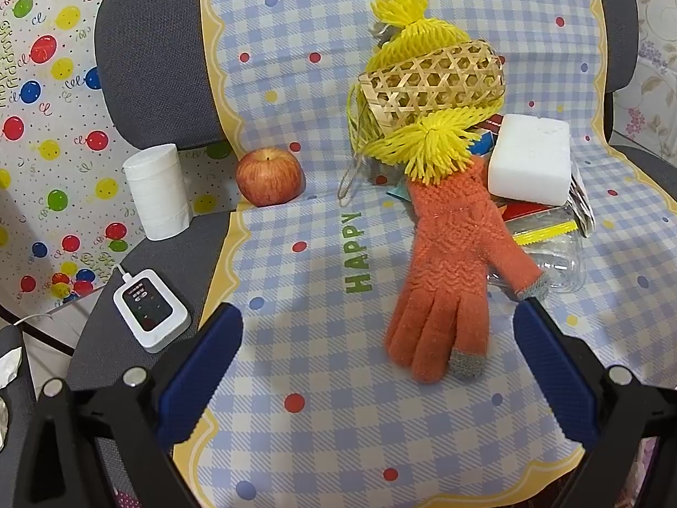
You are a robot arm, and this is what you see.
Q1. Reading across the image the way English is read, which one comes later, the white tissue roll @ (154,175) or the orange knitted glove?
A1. the orange knitted glove

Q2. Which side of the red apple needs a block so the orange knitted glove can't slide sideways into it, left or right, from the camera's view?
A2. right

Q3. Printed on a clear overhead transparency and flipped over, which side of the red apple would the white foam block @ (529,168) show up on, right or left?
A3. left

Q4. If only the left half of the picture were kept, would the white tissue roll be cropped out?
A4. no

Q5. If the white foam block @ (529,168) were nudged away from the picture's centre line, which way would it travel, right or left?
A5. right

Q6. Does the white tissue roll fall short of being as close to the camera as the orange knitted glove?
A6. yes

